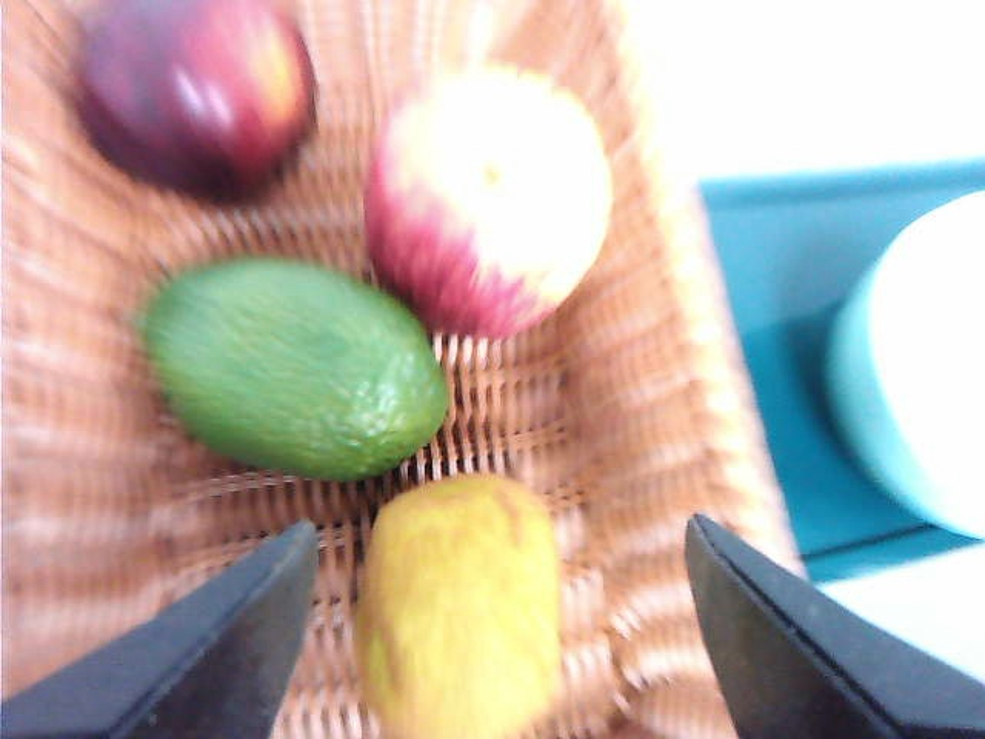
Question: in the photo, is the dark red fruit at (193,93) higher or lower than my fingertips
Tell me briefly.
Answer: The dark red fruit at (193,93) is higher in the photo.

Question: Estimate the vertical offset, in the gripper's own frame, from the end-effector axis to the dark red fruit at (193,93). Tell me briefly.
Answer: A correction of 2.9in up.

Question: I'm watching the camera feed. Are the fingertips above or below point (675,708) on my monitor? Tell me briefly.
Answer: In the 2D image, the fingertips are above point (675,708).

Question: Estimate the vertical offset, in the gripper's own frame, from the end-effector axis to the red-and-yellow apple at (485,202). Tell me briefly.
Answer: A correction of 1.9in up.

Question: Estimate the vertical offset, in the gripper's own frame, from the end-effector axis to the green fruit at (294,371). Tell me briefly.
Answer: A correction of 0.3in up.

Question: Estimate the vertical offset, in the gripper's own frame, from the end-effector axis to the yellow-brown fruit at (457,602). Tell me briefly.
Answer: A correction of 1.6in down.

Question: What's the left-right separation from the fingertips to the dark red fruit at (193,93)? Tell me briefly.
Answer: Something like 3.3in left.

